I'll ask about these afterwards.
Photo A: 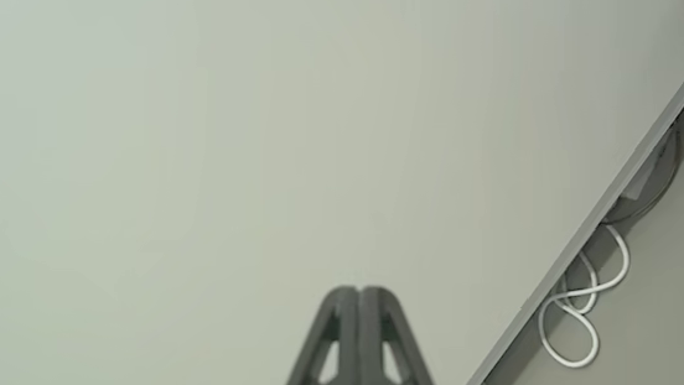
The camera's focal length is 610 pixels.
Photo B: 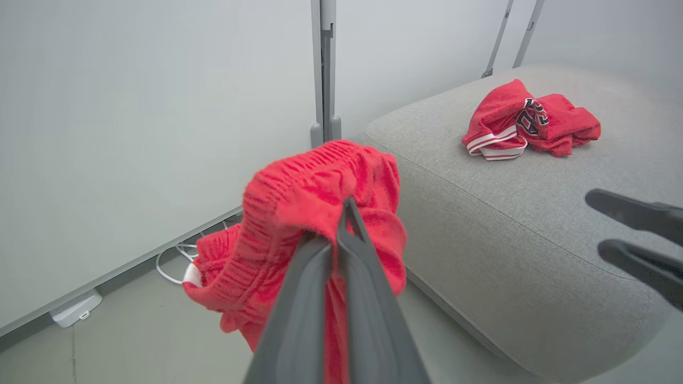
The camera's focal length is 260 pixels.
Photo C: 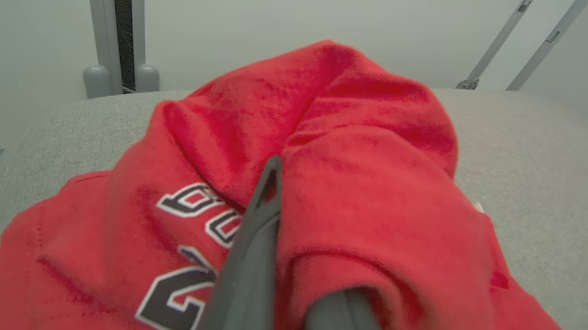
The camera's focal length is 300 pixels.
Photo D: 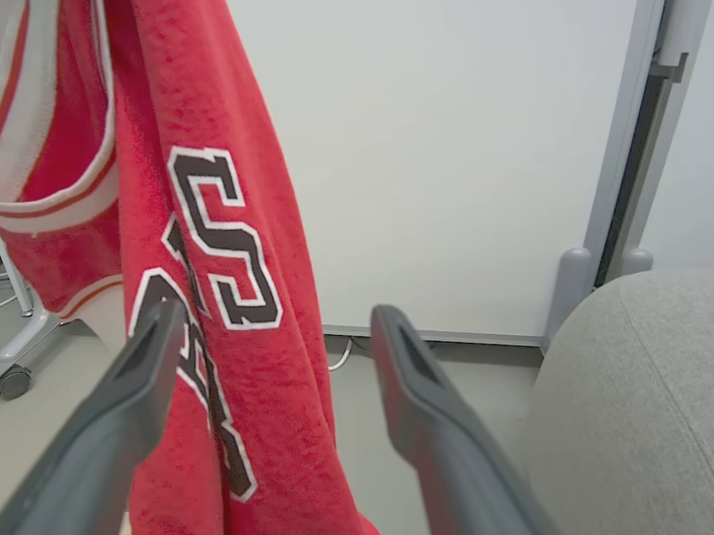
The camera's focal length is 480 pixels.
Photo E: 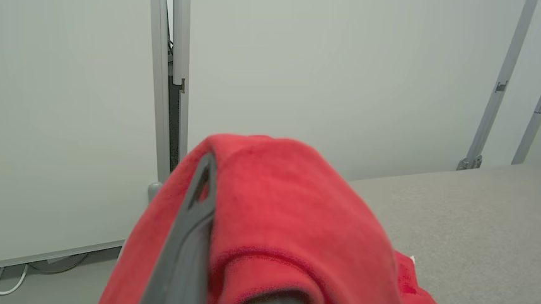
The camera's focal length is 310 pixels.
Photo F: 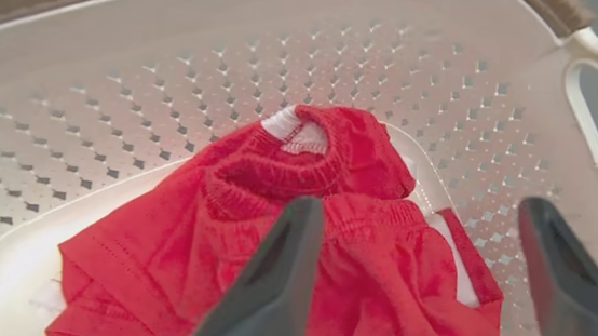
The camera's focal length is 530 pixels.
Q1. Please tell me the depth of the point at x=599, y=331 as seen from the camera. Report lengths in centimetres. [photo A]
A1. It's 78.6 centimetres away.

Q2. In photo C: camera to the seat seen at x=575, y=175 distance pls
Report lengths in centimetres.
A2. It's roughly 36.7 centimetres from the lens.

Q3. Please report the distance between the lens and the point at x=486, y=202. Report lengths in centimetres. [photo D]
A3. 72.0 centimetres from the camera.

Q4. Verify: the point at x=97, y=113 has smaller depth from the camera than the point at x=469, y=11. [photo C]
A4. yes

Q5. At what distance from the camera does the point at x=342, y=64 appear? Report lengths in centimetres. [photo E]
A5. About 80.2 centimetres from the camera.

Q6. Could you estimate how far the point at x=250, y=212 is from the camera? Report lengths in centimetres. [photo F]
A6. Around 23.1 centimetres.

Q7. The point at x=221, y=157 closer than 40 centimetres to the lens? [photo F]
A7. yes

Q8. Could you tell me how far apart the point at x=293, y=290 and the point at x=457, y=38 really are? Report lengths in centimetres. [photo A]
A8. About 38.1 centimetres apart.

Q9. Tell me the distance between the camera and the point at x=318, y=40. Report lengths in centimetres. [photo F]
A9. 22.8 centimetres or so.

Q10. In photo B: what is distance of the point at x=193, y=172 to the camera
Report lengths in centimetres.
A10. Looks like 60.2 centimetres.

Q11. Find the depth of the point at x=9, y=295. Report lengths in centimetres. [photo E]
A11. About 64.0 centimetres from the camera.

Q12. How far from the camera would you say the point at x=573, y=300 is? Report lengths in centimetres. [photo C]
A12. Approximately 21.9 centimetres.

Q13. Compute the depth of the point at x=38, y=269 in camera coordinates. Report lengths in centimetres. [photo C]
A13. Looks like 10.4 centimetres.

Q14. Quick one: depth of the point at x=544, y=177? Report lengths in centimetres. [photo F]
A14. Looks like 20.5 centimetres.

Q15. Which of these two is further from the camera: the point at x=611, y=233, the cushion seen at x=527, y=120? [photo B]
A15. It would be the cushion seen at x=527, y=120.

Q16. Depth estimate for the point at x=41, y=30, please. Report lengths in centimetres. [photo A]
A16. I'd estimate 67.8 centimetres.

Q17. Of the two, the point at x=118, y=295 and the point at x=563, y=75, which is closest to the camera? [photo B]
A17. Going with the point at x=118, y=295.

